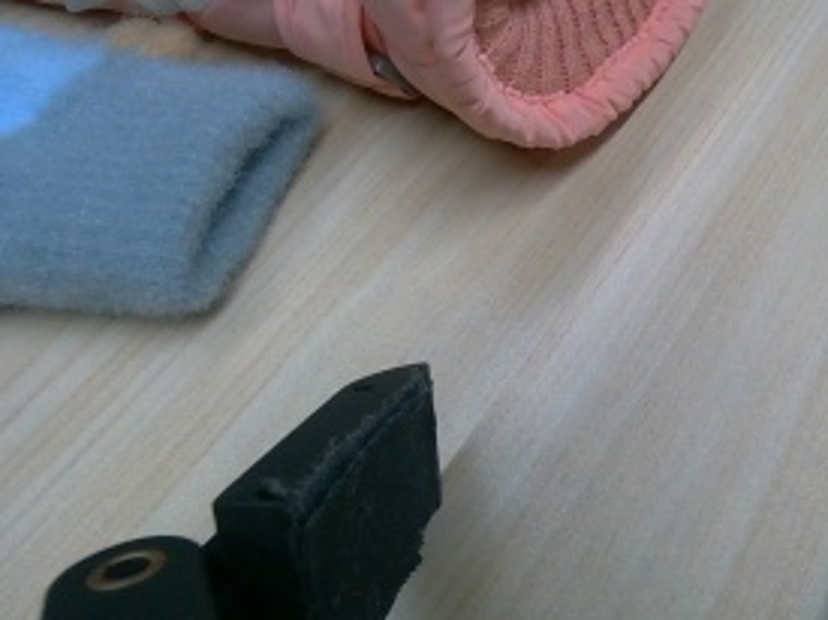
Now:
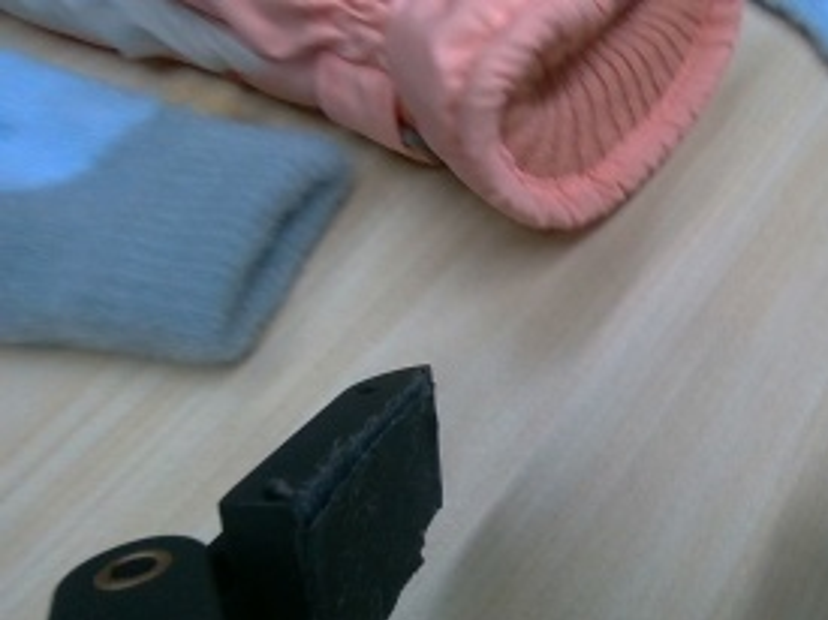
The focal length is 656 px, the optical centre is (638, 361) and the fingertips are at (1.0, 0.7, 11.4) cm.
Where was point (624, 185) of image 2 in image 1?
[616, 102]
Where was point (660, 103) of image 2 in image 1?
[648, 18]
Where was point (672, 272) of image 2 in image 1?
[674, 193]
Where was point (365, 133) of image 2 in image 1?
[335, 70]
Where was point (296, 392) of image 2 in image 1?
[274, 343]
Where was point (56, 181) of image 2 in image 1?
out of view
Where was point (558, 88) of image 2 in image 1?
out of view
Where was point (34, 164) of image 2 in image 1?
out of view
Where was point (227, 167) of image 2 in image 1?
[183, 104]
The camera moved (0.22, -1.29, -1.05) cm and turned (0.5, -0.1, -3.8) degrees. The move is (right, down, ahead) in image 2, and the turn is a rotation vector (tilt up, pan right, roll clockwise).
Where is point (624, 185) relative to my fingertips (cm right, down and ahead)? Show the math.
Match in image 1: (616, 102)
Lens distortion: small
Without the rotation = (616, 102) rotated by (-0.5, 0.1, 3.8) degrees = (634, 108)
Parallax in y = 108 − 185 = -77 px
Pixels from centre = 108 − 361 = -253 px
Depth = (focal length × move down − pixels from centre × move ahead) / parallax = (656 × (-1.29) − (-253) × (-1.05)) / (-77) = (-846.24 − 265.65) / (-77) = -1111.89 / (-77) = 14.4 cm
Right of the camera = (x − centre x) × depth / focal length = (624 − 638) × 14.4 / 656 = -0.3 cm
Down from the camera = (y − centre y) × depth / focal length = (185 − 361) × 14.4 / 656 = -3.9 cm
From the fingertips = (right, down, depth) − fingertips = (-0.3, -3.9, 14.4) − (1.0, 0.7, 11.4) = (-1.3, -4.6, 3.0) cm
Between the fingers? no
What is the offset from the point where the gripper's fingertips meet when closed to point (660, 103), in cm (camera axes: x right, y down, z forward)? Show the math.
Match in image 1: (648, 18)
Lens distortion: small
Without the rotation = (648, 18) rotated by (-0.5, 0.1, 3.8) degrees = (672, 27)
Parallax in y = 27 − 103 = -76 px
Pixels from centre = 27 − 361 = -334 px
Depth = (focal length × move down − pixels from centre × move ahead) / parallax = (656 × (-1.29) − (-334) × (-1.05)) / (-76) = (-846.24 − 350.7) / (-76) = -1196.94 / (-76) = 15.7 cm
Right of the camera = (x − centre x) × depth / focal length = (660 − 638) × 15.7 / 656 = 0.5 cm
Down from the camera = (y − centre y) × depth / focal length = (103 − 361) × 15.7 / 656 = -6.2 cm
From the fingertips = (right, down, depth) − fingertips = (0.5, -6.2, 15.7) − (1.0, 0.7, 11.4) = (-0.5, -6.9, 4.3) cm
Between the fingers? no
